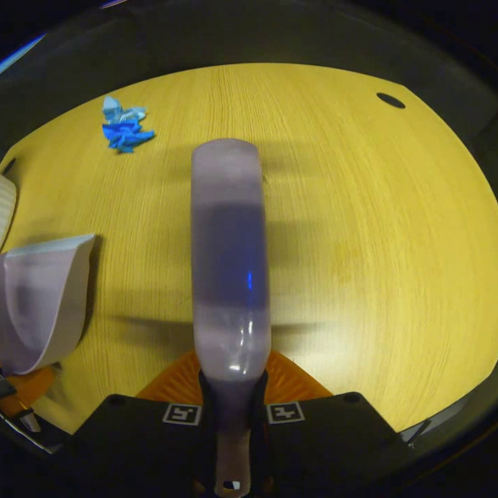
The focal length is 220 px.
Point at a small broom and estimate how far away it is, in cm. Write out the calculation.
Location: (227, 262)
Edges: (193, 319), (269, 317)
Apparent span = √((269 − 193)² + (319 − 317)²) = 76 px
True span ≈ 3.8 cm
Distance from the camera = focal length × true span / apparent span = 220 × 3.8 / 76 = 11.0 cm
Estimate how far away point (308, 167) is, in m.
0.191
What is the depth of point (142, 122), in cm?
25.4
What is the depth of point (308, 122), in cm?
20.9
